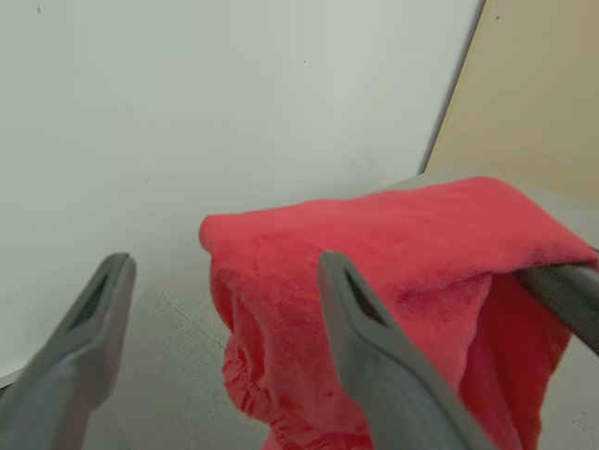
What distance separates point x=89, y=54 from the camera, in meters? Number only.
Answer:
0.571
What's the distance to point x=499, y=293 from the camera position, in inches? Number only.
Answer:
6.3
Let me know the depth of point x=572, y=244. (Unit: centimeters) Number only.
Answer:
15.3
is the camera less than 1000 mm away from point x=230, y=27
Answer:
Yes
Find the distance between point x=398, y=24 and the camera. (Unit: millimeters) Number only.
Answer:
1249
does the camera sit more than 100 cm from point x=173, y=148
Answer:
No
